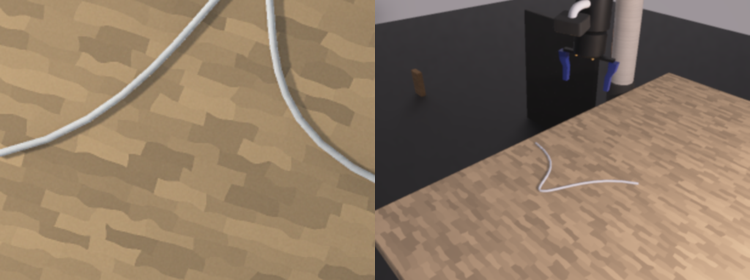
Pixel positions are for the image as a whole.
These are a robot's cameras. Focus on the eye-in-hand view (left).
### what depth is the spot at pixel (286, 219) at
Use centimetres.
Somewhere near 37.1 cm.

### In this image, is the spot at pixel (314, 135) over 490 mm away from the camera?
no

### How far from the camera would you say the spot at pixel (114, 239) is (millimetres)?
Somewhere near 375 mm.

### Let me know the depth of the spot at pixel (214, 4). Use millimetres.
Around 330 mm.

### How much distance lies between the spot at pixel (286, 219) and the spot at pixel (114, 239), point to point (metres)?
Best guess: 0.124 m.

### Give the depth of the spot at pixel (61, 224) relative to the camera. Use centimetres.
The depth is 37.2 cm.

